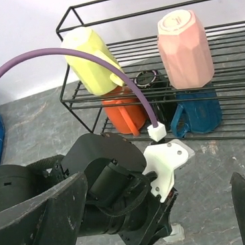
How far would the fingers have to move in a straight line to touch the blue cup at [197, 116], in inches?
14.8
Give the depth of the orange cup at [124, 112] relative to the camera. (Unit: inches)
21.7
How far should the hand move laterally to line up with the orange cup at [124, 112], in inches? Positive means right.
-2.9
